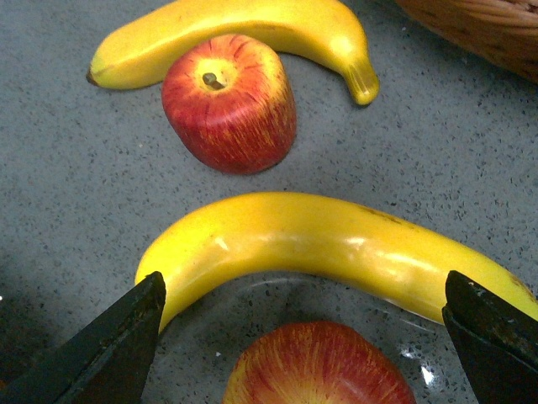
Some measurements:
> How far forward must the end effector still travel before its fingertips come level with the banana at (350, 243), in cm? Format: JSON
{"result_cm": 4.4}
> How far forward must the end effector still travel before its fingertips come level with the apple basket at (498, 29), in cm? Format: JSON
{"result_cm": 10.5}
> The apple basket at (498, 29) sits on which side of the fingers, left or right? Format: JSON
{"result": "right"}
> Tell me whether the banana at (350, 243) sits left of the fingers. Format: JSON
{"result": false}
